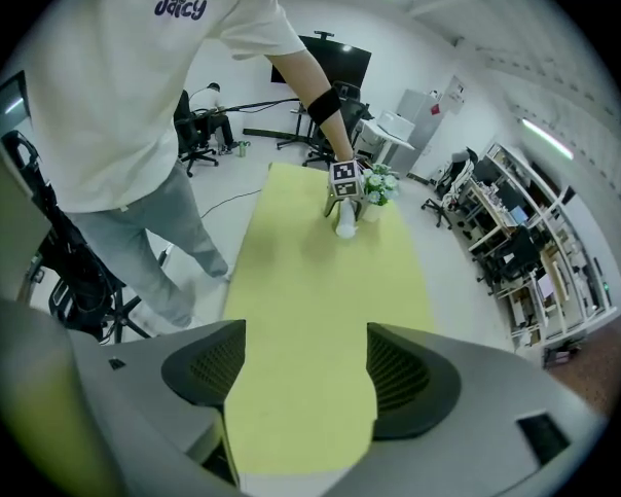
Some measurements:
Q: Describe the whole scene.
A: A long yellow-topped table stretches away from the camera in a bright white room, with a potted plant and a white object near its far end. A person in a white T-shirt and grey pants stands on the left, reaching an arm over the table. Office chairs, a large dark screen, shelves and another seated person can be seen in the background.
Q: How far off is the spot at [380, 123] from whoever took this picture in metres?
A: 1.72
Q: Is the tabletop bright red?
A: No, the tabletop is yellow.
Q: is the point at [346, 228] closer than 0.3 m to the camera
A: No.
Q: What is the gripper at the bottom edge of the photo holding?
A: It isn't holding anything; its two dark fingers are open with nothing between them.
